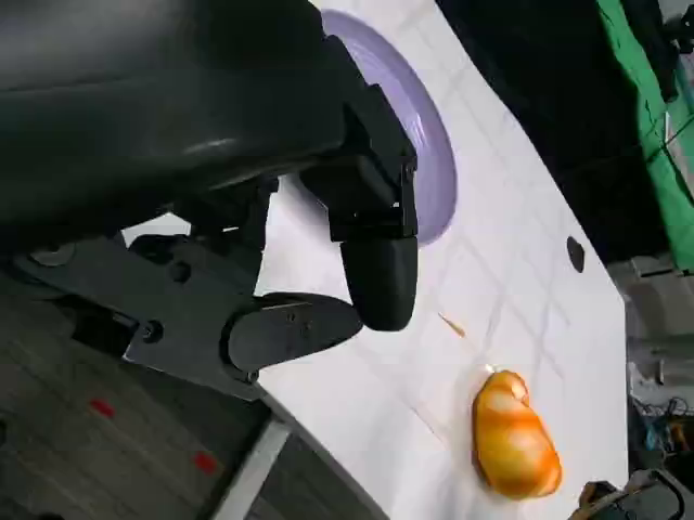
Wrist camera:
What's the range from the camera to the point at (x=267, y=381)?
A: 46.7 cm B: 88.4 cm C: 13.0 cm D: 24.7 cm
D
Is the point at (x=343, y=467) in excess of 10 cm from the lens?
A: Yes B: No
A
Measured from the camera, is the point at (x=448, y=176) farther than the point at (x=528, y=479)?
A: Yes B: No
A
Depth to the point at (x=329, y=18), please.
A: 20.4 cm B: 33.8 cm C: 12.3 cm
B
